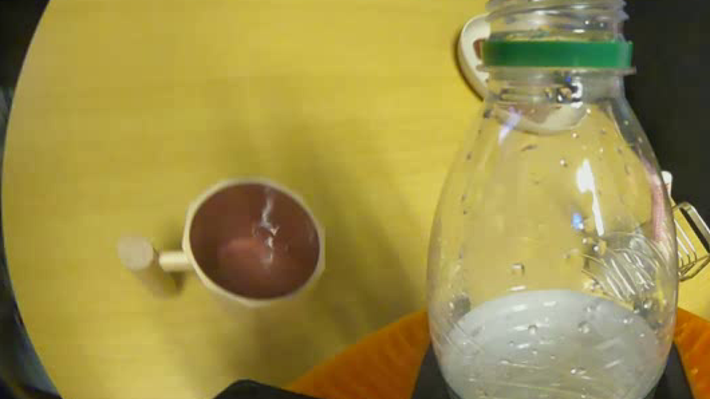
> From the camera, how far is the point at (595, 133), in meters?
0.075 m
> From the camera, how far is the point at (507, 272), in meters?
0.087 m
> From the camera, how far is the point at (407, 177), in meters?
0.435 m
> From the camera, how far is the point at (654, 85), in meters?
0.499 m
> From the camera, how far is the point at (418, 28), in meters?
0.587 m
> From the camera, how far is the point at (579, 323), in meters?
0.081 m
